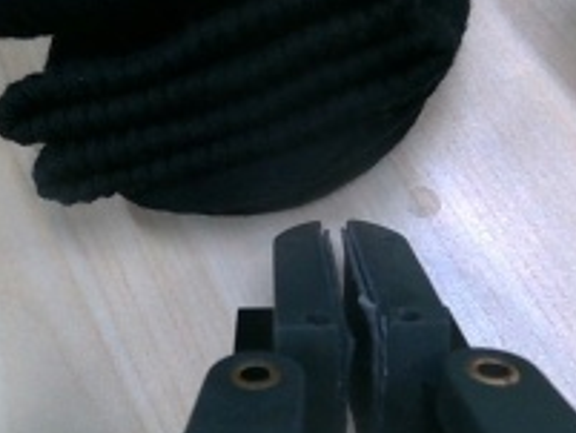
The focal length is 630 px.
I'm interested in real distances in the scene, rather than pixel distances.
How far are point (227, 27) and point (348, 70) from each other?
0.02 meters

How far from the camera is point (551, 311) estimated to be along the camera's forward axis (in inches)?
4.33

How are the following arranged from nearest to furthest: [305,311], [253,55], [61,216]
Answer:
[305,311] < [253,55] < [61,216]

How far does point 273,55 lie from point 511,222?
54 millimetres

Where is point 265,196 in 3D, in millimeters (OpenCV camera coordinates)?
(-4, -4, 115)

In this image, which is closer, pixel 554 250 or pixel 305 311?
pixel 305 311

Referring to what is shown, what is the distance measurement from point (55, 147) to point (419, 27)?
2.63 inches

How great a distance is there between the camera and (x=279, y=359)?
0.07m

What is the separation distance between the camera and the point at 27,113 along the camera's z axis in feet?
0.36

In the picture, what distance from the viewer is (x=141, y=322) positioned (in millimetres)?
116

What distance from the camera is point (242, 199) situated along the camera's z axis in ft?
0.38

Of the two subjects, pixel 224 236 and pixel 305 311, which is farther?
pixel 224 236

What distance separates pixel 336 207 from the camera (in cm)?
12.2

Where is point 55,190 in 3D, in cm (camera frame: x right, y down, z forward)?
(-4.3, -0.5, 11.4)

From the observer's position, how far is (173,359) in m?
0.11

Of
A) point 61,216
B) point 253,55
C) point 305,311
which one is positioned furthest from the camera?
point 61,216

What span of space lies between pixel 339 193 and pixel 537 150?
3.9 centimetres

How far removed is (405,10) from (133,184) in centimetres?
5.5

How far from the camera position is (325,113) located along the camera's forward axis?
4.23 inches

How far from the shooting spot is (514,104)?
0.13 metres

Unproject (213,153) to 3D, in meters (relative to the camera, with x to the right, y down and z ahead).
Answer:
(-0.013, -0.011, 0.109)

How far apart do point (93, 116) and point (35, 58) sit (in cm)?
4.8

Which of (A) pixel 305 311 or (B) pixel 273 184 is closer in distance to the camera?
(A) pixel 305 311
